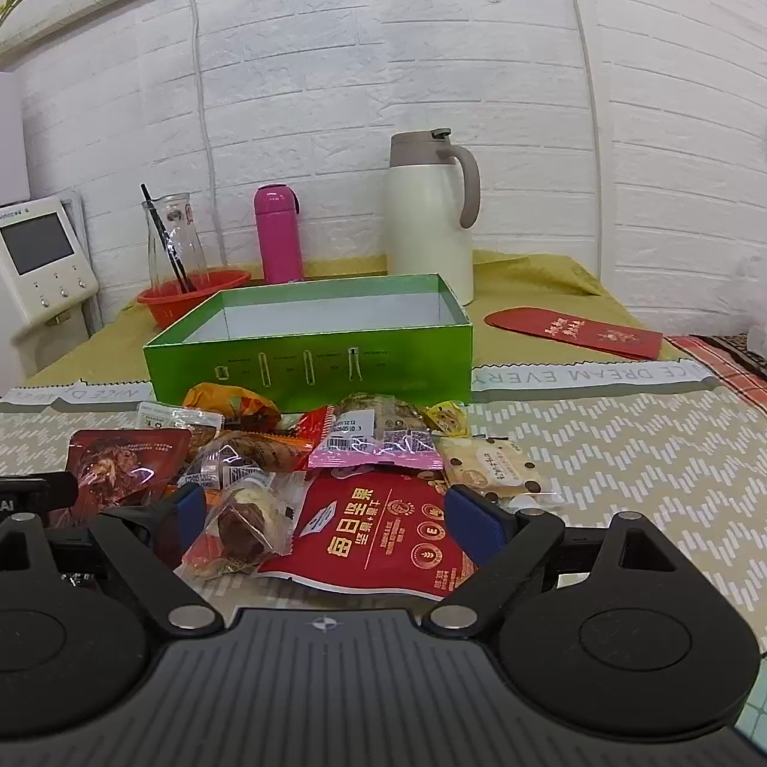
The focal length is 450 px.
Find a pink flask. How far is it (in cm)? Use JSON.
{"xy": [276, 203], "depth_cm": 63.9}
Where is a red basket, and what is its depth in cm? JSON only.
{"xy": [169, 303], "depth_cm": 61.3}
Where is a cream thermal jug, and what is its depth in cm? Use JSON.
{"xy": [432, 203], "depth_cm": 57.2}
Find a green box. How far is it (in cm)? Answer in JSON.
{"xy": [306, 344], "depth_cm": 35.2}
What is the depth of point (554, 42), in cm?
51.7
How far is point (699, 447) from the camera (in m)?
0.250
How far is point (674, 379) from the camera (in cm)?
34.6
